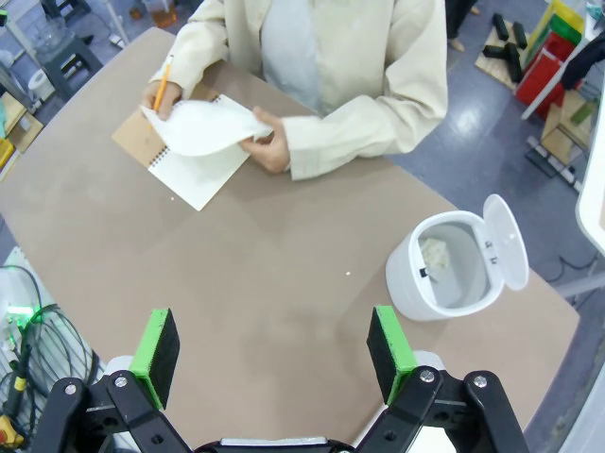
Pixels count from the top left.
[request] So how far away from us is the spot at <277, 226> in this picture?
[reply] Around 558 mm
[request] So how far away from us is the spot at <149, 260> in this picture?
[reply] Around 543 mm
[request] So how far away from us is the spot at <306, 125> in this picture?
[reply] Around 505 mm
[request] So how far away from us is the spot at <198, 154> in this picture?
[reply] Around 484 mm
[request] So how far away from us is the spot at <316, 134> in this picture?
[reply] Around 504 mm
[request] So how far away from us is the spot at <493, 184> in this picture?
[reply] Around 1553 mm
